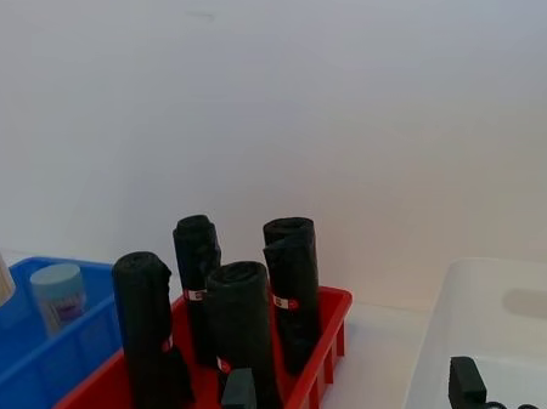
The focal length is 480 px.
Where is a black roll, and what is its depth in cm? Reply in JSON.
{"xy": [161, 385], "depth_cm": 39.8}
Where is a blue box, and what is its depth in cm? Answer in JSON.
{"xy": [15, 370], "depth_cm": 39.6}
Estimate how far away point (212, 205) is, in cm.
63.7
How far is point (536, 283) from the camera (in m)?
0.471
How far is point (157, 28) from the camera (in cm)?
56.7
